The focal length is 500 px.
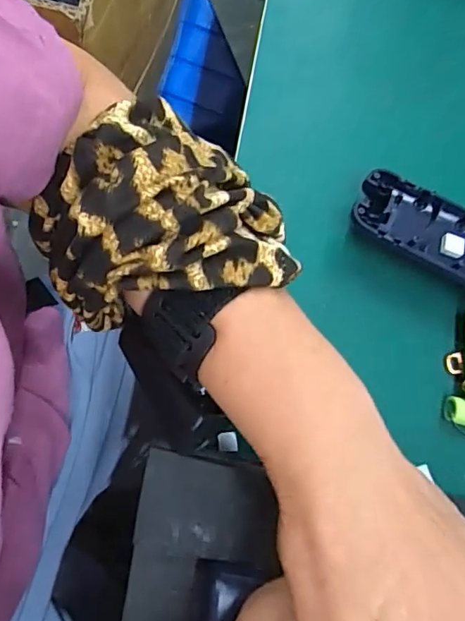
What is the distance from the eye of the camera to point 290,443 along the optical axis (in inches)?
7.87

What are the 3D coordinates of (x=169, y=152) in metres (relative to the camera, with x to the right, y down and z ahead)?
(-0.029, -0.071, 0.217)

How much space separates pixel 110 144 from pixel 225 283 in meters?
0.08

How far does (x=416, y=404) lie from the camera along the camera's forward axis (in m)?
0.32

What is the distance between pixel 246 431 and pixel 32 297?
267mm

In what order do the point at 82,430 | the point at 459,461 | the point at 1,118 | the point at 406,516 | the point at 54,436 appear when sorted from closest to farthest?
the point at 1,118, the point at 406,516, the point at 459,461, the point at 54,436, the point at 82,430

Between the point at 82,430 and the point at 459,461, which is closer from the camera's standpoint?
the point at 459,461

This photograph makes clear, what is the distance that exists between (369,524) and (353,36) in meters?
0.29

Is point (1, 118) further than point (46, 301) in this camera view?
No

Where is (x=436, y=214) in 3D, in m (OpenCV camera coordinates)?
(0.118, -0.058, 0.311)

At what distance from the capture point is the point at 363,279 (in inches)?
12.76

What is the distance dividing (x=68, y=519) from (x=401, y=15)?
48.3 centimetres

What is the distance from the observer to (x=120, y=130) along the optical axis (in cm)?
20.8

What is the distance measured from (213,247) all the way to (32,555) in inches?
11.82

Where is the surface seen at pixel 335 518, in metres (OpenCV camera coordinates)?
(0.034, 0.071, 0.195)

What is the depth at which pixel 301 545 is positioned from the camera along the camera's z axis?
199 mm

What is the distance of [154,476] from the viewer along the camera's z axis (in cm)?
26.4

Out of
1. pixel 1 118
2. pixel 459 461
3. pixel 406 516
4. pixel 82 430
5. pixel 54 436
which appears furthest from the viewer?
pixel 82 430

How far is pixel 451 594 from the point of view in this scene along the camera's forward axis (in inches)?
7.73

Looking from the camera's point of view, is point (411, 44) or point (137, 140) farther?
point (411, 44)

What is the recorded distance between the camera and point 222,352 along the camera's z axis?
0.21 m

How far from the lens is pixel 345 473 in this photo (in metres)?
0.20

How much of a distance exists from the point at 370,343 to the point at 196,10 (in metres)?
0.45
